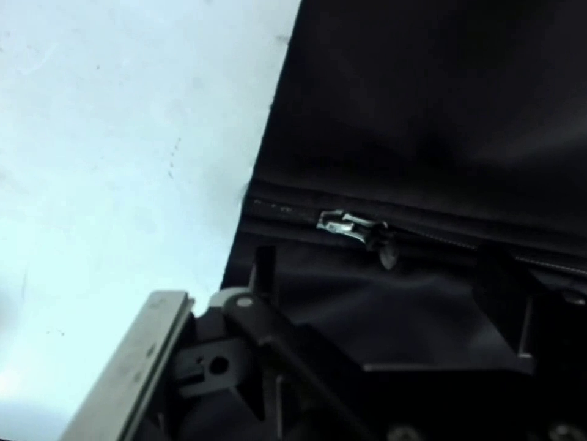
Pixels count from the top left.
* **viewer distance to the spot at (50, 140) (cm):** 15.1
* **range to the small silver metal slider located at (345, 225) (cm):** 17.4
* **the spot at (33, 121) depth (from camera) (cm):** 14.8
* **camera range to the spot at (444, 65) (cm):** 14.9
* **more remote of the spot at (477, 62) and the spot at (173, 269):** spot at (173, 269)
